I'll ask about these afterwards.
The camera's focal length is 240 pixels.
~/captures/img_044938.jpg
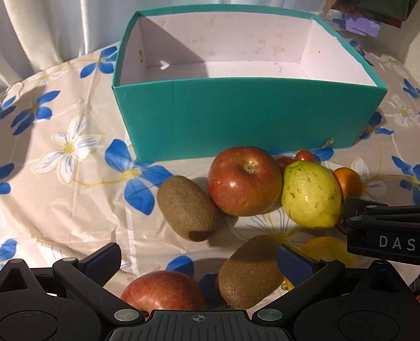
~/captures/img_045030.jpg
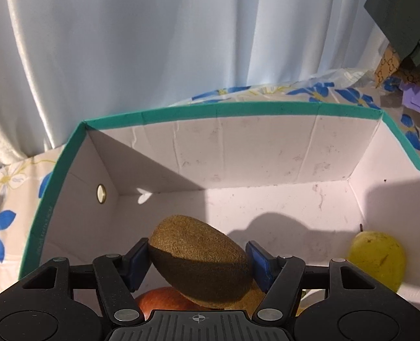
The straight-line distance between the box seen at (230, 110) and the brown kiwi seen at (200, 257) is 12 cm.
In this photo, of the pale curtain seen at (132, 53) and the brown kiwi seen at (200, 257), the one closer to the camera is the brown kiwi.
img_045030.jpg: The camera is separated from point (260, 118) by 20 cm.
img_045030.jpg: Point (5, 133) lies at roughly 26 cm from the camera.
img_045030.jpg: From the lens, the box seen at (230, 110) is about 19 cm away.
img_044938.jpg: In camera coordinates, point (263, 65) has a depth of 39 cm.
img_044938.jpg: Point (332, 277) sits 8 cm from the camera.
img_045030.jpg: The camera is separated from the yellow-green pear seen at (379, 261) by 15 cm.
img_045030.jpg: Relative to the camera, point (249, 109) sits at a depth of 19 cm.
